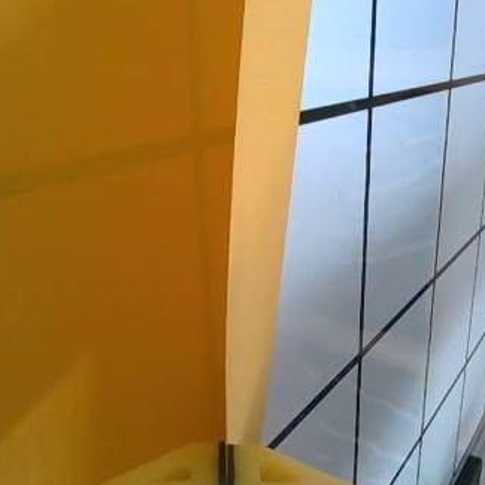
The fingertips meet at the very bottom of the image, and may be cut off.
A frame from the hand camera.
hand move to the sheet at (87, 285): 0.026m to the left, then 0.018m up, then 0.029m forward.
